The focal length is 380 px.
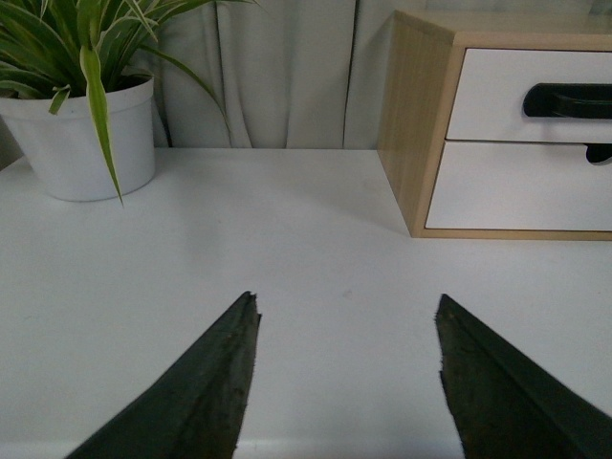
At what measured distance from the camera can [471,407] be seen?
8.1 cm

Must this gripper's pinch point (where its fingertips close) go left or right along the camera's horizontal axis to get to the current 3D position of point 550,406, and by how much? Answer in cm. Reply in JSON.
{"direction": "right", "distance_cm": 3.0}

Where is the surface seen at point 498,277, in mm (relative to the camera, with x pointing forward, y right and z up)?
(378, 192, -43)

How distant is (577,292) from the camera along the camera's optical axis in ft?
1.187

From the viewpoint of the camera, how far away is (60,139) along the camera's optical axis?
0.424m

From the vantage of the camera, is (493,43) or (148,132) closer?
(493,43)

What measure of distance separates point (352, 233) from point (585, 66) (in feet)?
0.862

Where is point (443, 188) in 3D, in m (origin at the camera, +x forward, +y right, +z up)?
(0.395, 0.142, 0.048)

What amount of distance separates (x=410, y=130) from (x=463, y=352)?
1.295ft

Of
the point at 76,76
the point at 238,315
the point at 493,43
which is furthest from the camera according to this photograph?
the point at 76,76

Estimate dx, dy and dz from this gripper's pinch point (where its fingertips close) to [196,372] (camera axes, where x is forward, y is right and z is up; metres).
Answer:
(-0.032, -0.030, -0.007)

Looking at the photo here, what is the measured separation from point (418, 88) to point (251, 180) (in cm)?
26.3

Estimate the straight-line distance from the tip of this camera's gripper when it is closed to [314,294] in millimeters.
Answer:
260

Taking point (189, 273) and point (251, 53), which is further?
point (251, 53)

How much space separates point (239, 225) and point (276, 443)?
0.875ft

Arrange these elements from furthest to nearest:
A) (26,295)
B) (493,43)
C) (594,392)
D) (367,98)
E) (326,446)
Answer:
(367,98) → (26,295) → (493,43) → (594,392) → (326,446)

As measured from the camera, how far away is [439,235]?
1.411 ft

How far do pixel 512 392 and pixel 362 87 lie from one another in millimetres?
581

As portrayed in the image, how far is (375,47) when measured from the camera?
1.808 ft

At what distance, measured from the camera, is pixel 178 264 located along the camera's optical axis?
395 millimetres

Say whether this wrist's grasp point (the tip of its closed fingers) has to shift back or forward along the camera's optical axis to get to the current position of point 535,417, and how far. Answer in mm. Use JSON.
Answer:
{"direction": "back", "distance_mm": 39}

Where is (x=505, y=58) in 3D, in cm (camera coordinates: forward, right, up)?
(32.0, 16.9, 14.9)

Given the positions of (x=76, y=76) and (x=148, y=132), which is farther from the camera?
(x=148, y=132)

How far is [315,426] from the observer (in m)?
0.252

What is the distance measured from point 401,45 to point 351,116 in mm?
148

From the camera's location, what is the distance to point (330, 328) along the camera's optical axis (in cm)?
32.4

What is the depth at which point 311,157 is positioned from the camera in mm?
638
